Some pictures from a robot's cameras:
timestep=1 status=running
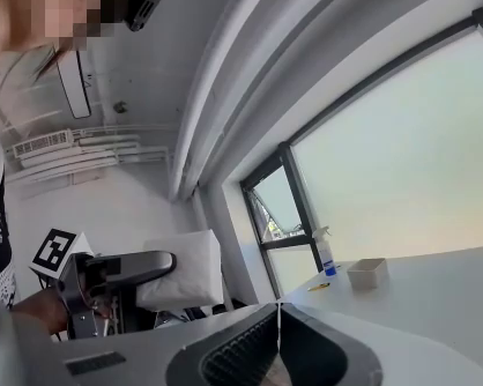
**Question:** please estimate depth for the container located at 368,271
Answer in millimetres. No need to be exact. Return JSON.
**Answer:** {"value_mm": 456}

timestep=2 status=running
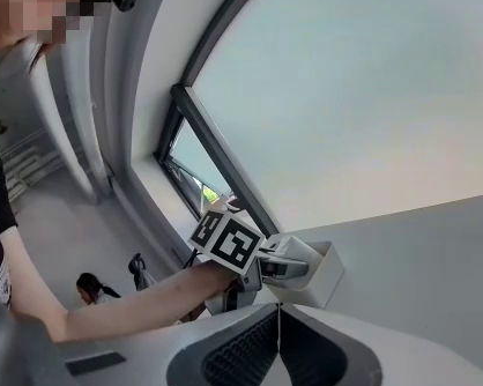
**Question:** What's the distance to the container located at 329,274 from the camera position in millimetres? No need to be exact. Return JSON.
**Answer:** {"value_mm": 264}

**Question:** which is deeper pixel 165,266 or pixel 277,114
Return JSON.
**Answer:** {"value": "pixel 165,266"}

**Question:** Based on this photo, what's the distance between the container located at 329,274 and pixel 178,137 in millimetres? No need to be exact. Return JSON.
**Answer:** {"value_mm": 1579}

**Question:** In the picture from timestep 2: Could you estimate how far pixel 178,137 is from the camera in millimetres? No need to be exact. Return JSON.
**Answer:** {"value_mm": 1527}

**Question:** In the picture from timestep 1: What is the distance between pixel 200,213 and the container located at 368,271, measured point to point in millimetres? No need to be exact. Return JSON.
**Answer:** {"value_mm": 2497}

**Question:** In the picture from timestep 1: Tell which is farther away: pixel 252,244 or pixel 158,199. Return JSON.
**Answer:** {"value": "pixel 158,199"}

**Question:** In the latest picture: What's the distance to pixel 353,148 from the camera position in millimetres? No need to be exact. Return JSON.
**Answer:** {"value_mm": 639}

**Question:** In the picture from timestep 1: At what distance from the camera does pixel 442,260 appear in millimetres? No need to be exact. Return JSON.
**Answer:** {"value_mm": 343}

